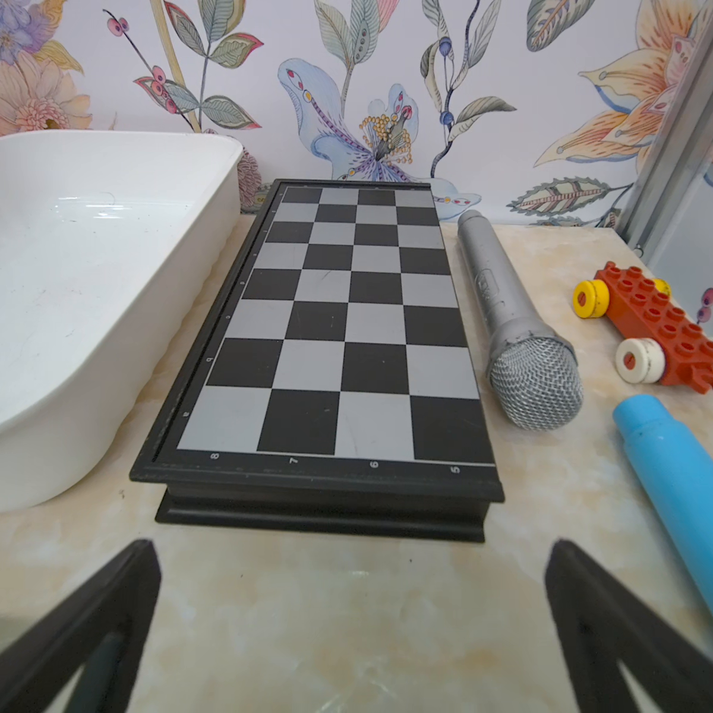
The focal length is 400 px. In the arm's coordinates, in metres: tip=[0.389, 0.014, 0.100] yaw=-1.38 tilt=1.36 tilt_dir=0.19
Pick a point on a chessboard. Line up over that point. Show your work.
Chessboard: at (321, 424)
Going straight down, the gripper lands at: (352, 684)
Error right in the picture ≈ -0.016 m
Error up in the picture ≈ 0.084 m
Picture right, in the arm's axes = (cos(yaw), sin(yaw)) = (cos(-1.38), sin(-1.38)) = (0.190, -0.982)
Picture up, in the arm's axes = (-sin(yaw), cos(yaw)) = (0.982, 0.190)
Move = error right · picture right + error up · picture up = -0.016 · (0.190, -0.982) + 0.084 · (0.982, 0.190) = (0.079, 0.032) m
Target = tip + move = (0.389, 0.014) + (0.079, 0.032) = (0.468, 0.046) m
Distance to move = √(0.079² + 0.032²) = 0.085 m
Already lined up (within 0.02 m)? 0.085 ≥ 0.02, so no
